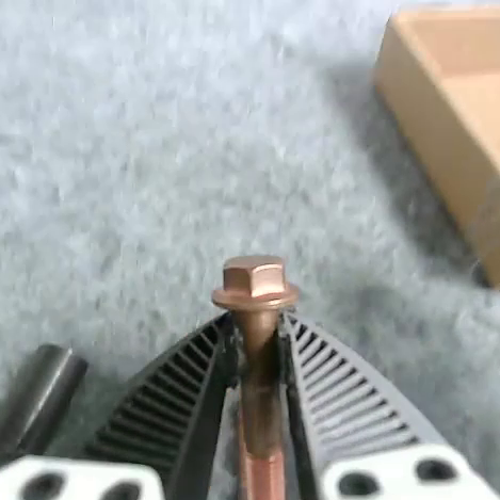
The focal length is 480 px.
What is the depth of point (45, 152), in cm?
21.8
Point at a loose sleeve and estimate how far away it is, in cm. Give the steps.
Location: (35, 400)
Edge pixels: (11, 394), (62, 418)
Apparent size = √((62 - 11)² + (418 - 394)²) = 56 px
Real size ≈ 1.7 cm
Distance = focal length × real size / apparent size = 480 × 1.7 / 56 = 14.6 cm
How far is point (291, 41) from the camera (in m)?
0.29
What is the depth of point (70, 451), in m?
0.08
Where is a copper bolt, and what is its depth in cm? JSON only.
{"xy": [255, 281], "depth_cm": 11.4}
